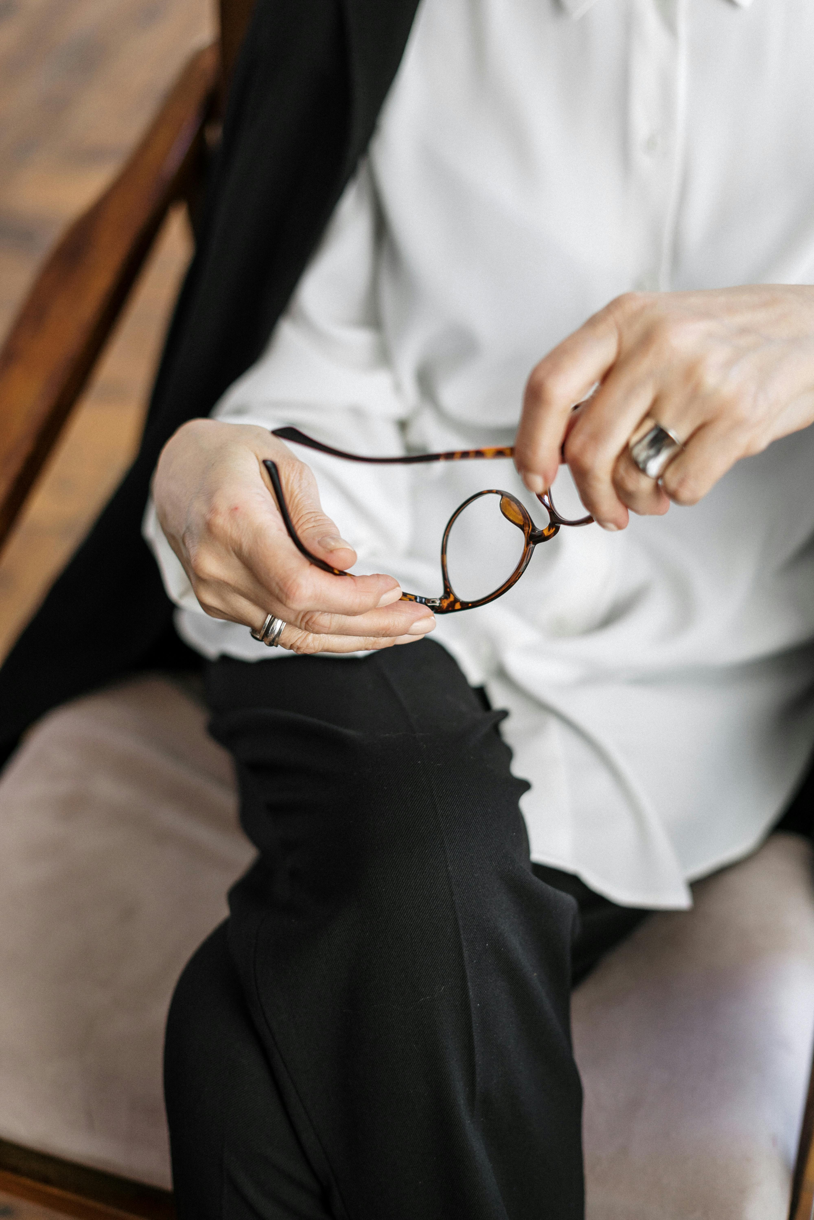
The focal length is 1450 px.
The physical length of the eyeglasses seen at <466, 536> comes to roughly 20.8 cm.
The eyeglasses seen at <466, 536> sits 92.6 cm from the camera.
